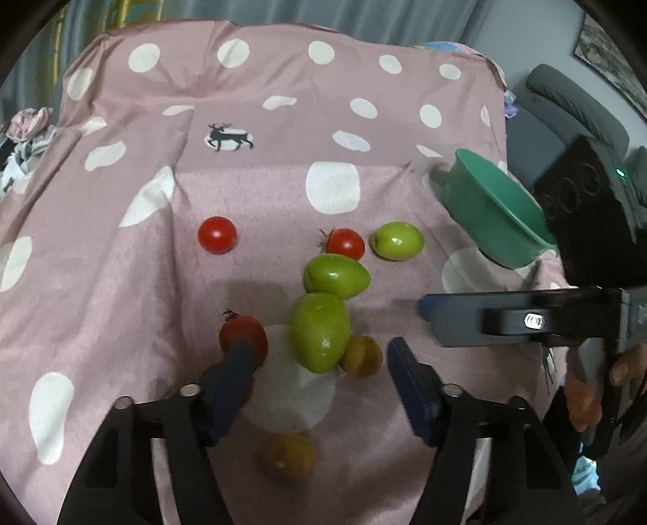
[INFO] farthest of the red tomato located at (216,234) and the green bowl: the green bowl
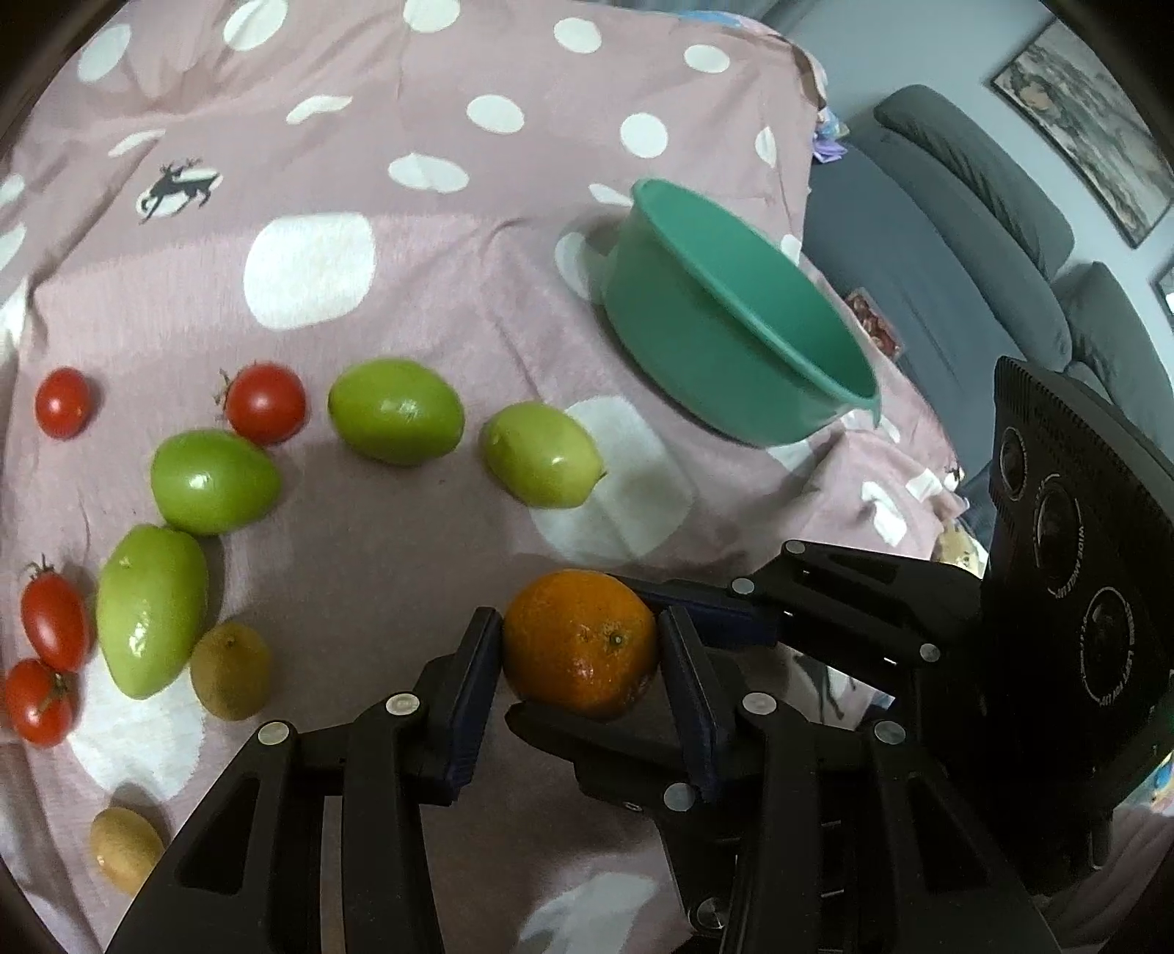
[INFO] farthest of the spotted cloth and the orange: the spotted cloth
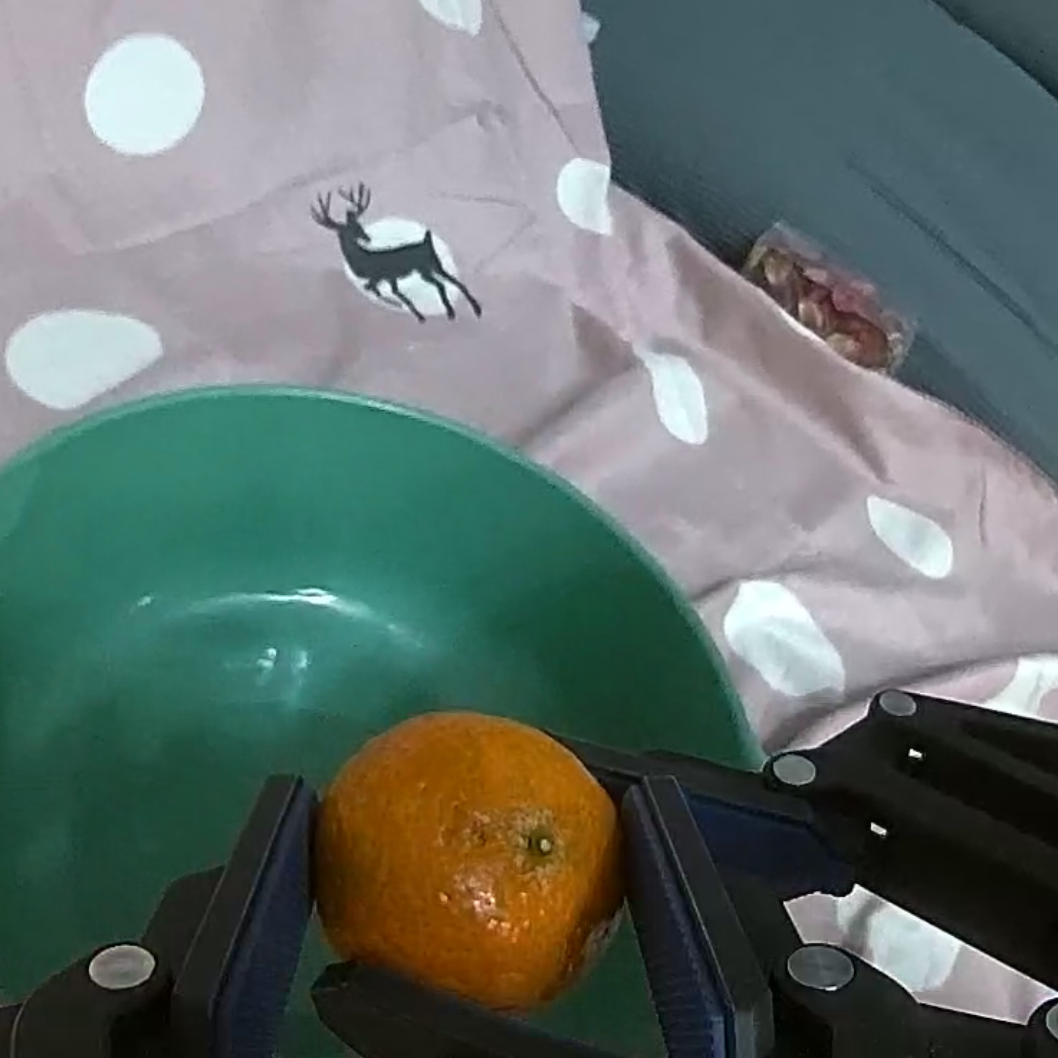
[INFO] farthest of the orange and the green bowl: the green bowl
